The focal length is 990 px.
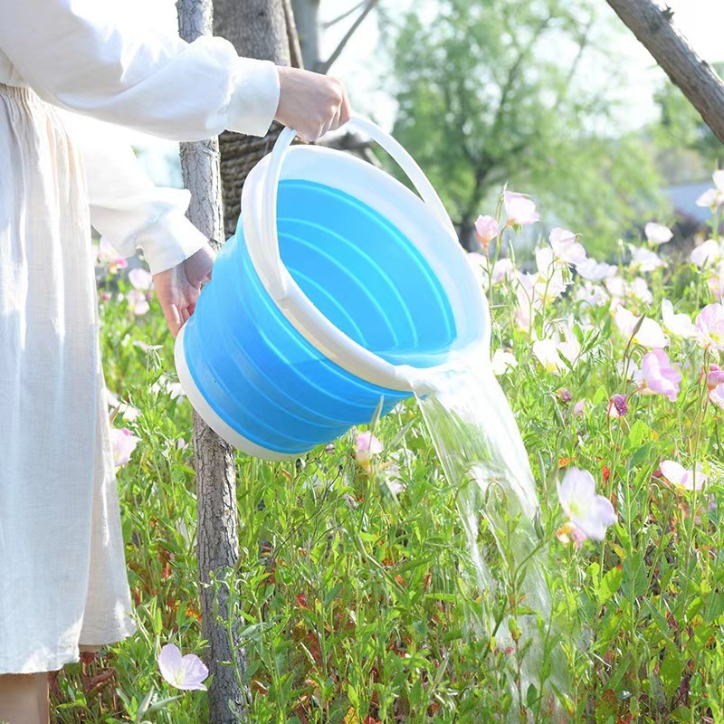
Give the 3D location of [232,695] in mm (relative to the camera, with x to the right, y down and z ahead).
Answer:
(-185, 475, 1409)

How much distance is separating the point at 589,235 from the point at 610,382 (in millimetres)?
20220

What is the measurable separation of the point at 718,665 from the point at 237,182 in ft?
6.74

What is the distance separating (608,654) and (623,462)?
0.44 metres

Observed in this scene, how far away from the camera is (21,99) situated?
4.29 ft

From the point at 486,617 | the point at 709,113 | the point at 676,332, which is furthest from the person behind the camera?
the point at 709,113

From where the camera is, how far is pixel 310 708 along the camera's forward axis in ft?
4.87

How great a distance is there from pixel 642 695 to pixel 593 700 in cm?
12

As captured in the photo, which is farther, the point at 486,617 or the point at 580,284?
the point at 580,284

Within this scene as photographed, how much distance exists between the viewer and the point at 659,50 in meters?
2.01

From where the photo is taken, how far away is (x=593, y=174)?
22.2 metres

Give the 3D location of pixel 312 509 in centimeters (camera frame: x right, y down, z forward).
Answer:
(-8, 23, 157)

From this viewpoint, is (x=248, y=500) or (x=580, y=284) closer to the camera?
(x=248, y=500)

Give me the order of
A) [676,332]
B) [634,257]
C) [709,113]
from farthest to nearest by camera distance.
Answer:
[634,257] → [709,113] → [676,332]

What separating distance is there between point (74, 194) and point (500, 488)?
716 mm

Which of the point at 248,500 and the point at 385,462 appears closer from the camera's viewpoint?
the point at 385,462

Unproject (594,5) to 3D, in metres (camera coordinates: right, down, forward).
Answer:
(4.84, -7.42, 20.61)

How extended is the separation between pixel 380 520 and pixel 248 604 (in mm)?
253

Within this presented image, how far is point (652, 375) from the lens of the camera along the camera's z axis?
1.58m

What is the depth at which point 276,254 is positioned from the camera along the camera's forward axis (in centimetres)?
115

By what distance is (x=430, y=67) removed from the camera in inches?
873

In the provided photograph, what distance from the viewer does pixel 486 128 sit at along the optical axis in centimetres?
2183

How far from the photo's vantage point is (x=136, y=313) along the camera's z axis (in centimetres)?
321
